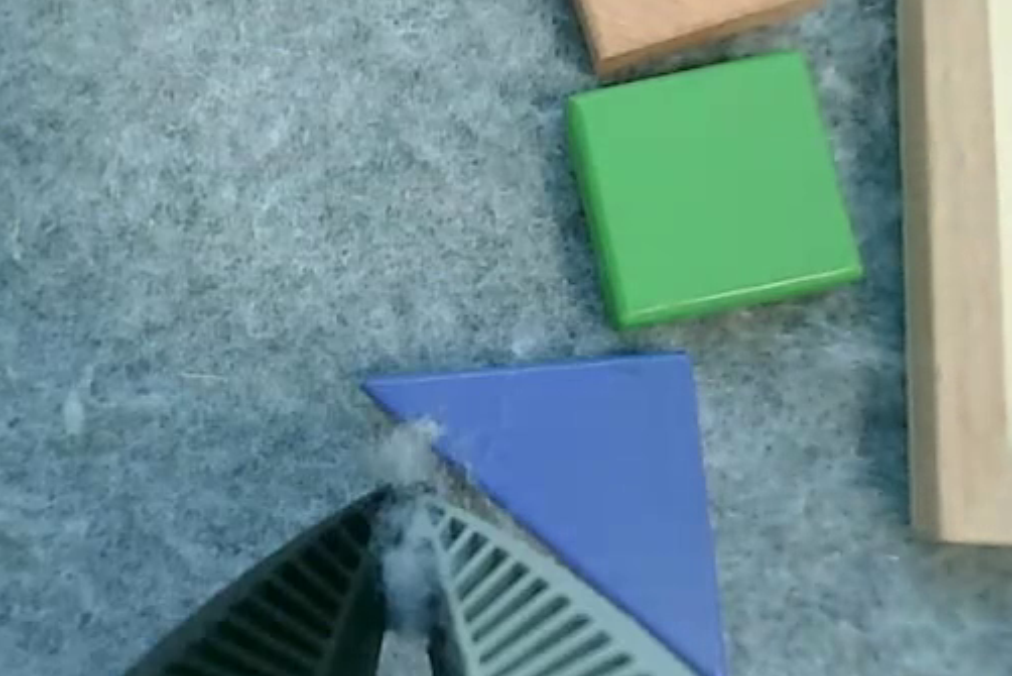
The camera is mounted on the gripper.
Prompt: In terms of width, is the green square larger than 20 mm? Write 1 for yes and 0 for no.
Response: 1

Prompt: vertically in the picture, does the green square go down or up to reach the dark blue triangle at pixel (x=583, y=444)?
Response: Down

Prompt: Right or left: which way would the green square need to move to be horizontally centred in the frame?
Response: Left

